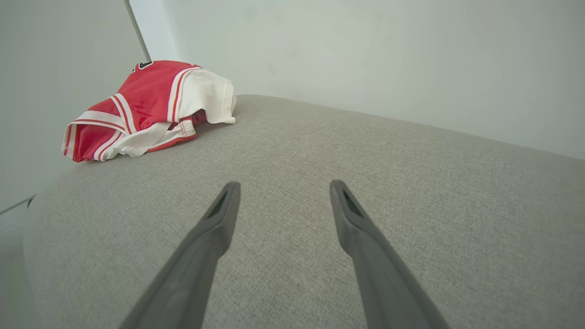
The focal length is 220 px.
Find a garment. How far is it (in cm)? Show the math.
Location: (143, 120)
Endpoints: (65, 133), (229, 81)
Size in pixels = sqrt((229 - 65)^2 + (133 - 81)^2) = 172 px
Physical size ≈ 27.3 cm
Distance from the camera = focal length * physical size / size in pixels = 220 * 27.3 / 172 = 34.9 cm
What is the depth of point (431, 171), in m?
0.217
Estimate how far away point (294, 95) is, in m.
0.691
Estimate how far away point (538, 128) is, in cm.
37.5
